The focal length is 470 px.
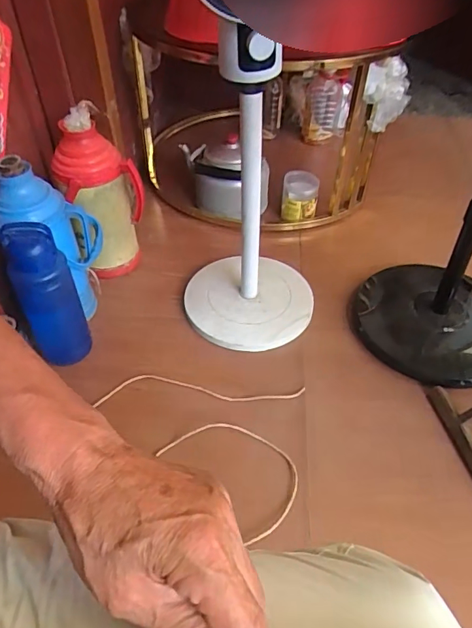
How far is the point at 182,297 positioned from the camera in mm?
1121

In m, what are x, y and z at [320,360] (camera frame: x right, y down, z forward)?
(0.180, 0.099, 0.996)

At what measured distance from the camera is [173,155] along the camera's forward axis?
4.871 ft

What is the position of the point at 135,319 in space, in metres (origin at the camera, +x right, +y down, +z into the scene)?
(-0.228, 0.013, 1.066)

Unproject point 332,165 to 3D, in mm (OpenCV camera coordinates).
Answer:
(326, -503, 1587)

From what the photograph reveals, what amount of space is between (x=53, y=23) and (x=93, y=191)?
33.8cm

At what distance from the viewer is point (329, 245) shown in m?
1.34

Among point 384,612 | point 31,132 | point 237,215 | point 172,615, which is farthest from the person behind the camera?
point 237,215

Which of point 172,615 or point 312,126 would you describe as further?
point 312,126

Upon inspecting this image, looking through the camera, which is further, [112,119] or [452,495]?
[112,119]

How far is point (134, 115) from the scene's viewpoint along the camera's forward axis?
1.38 metres

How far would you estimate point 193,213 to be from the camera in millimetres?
1352

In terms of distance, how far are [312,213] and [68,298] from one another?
74.4 cm

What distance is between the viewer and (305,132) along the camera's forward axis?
1719mm

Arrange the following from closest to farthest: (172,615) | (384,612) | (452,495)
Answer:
(172,615) < (384,612) < (452,495)

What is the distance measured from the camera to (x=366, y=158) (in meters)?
1.37

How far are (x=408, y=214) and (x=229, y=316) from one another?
2.429 ft

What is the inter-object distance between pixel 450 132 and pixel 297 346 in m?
1.09

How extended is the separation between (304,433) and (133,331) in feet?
1.41

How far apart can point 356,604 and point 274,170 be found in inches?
61.94

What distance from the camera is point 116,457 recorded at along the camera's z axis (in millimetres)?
273

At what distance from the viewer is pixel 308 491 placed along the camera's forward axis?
0.86m
